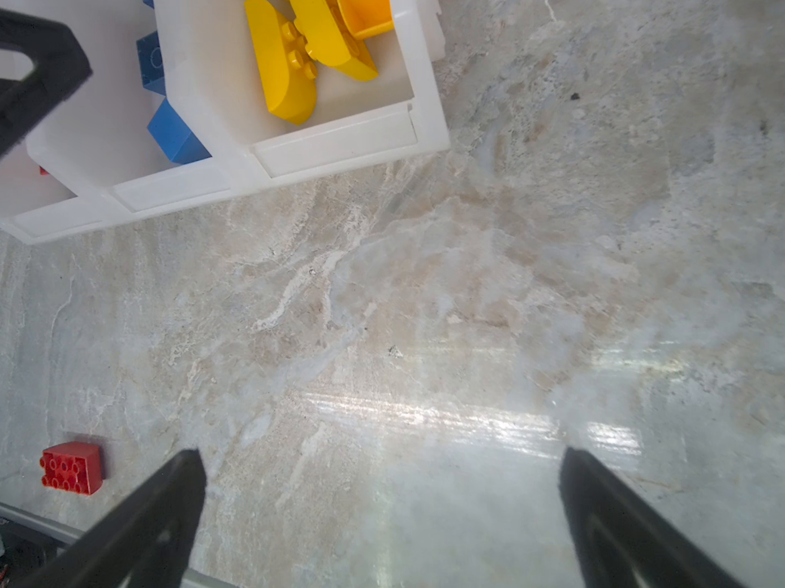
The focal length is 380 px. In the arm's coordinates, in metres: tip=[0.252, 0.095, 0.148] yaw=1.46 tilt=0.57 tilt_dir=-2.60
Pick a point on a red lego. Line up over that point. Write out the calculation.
Red lego: pixel (69, 462)
Where the gripper would land: (466, 339)
Error right in the picture ≈ -0.341 m
Error up in the picture ≈ -0.125 m
Picture right, in the arm's axes = (cos(yaw), sin(yaw)) = (cos(1.46), sin(1.46)) = (0.111, 0.994)
Picture up, in the arm's axes = (-sin(yaw), cos(yaw)) = (-0.994, 0.111)
Move = error right * picture right + error up * picture up = -0.341 * (0.111, 0.994) + (-0.125) * (-0.994, 0.111) = (0.086, -0.353) m
Target = tip + move = (0.252, 0.095) + (0.086, -0.353) = (0.338, -0.258) m
Length of the move = sqrt(0.086^2 + (-0.353)^2) = 0.363 m
Lined up to begin with (within 0.02 m)? 0.363 >= 0.02, so no
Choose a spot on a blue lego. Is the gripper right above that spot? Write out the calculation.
Blue lego: pixel (168, 129)
Where the gripper would land: (466, 339)
Error right in the picture ≈ -0.187 m
Error up in the picture ≈ 0.125 m
Picture right, in the arm's axes = (cos(yaw), sin(yaw)) = (cos(1.46), sin(1.46)) = (0.111, 0.994)
Picture up, in the arm's axes = (-sin(yaw), cos(yaw)) = (-0.994, 0.111)
Move = error right * picture right + error up * picture up = -0.187 * (0.111, 0.994) + 0.125 * (-0.994, 0.111) = (-0.145, -0.172) m
Target = tip + move = (0.252, 0.095) + (-0.145, -0.172) = (0.107, -0.077) m
Length of the move = sqrt((-0.145)^2 + (-0.172)^2) = 0.225 m
Lined up (within 0.02 m)? 0.225 >= 0.02, so no
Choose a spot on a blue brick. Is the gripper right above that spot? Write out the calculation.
Blue brick: pixel (145, 46)
Where the gripper would land: (466, 339)
Error right in the picture ≈ -0.217 m
Error up in the picture ≈ 0.184 m
Picture right, in the arm's axes = (cos(yaw), sin(yaw)) = (cos(1.46), sin(1.46)) = (0.111, 0.994)
Picture up, in the arm's axes = (-sin(yaw), cos(yaw)) = (-0.994, 0.111)
Move = error right * picture right + error up * picture up = -0.217 * (0.111, 0.994) + 0.184 * (-0.994, 0.111) = (-0.207, -0.195) m
Target = tip + move = (0.252, 0.095) + (-0.207, -0.195) = (0.045, -0.100) m
Length of the move = sqrt((-0.207)^2 + (-0.195)^2) = 0.284 m
Lined up (within 0.02 m)? 0.284 >= 0.02, so no
